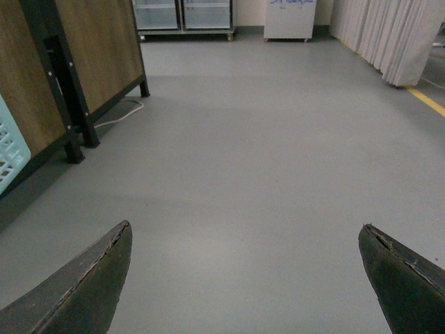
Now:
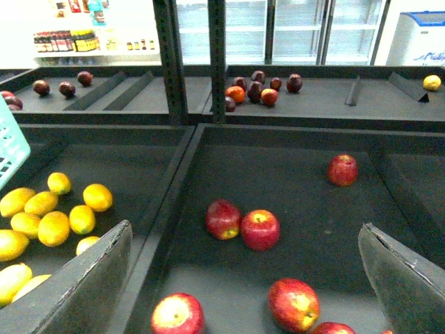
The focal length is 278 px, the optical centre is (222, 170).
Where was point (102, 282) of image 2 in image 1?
on the gripper
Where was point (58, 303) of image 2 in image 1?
on the gripper
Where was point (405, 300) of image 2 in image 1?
on the gripper
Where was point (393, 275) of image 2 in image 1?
on the gripper
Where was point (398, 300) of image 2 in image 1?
on the gripper
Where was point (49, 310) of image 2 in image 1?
on the gripper
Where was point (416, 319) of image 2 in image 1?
on the gripper
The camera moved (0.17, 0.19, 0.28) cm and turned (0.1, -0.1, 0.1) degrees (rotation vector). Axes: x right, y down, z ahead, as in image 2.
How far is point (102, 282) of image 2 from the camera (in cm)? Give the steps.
Match in image 1: it moves with the camera, so can't triangulate
Estimated depth ≈ 8.0 cm
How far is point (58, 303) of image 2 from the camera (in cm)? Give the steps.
Match in image 1: it moves with the camera, so can't triangulate
Estimated depth ≈ 6.3 cm
